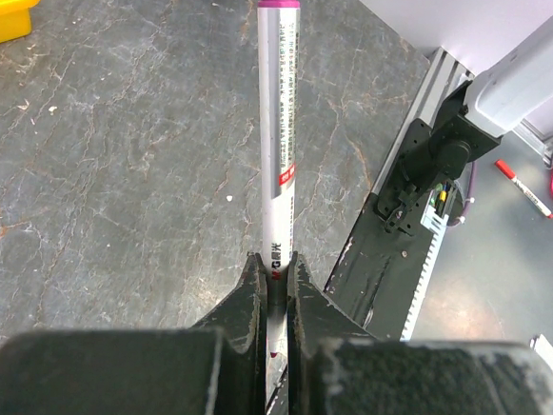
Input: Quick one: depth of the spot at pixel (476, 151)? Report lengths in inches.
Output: 17.1
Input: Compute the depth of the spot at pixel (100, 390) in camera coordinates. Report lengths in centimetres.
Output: 3.1
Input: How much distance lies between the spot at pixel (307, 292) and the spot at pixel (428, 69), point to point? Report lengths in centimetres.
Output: 67.7
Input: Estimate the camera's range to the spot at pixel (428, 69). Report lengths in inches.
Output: 26.1
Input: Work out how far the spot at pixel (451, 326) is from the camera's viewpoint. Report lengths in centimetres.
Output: 48.2
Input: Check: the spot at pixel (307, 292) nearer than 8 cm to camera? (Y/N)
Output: N
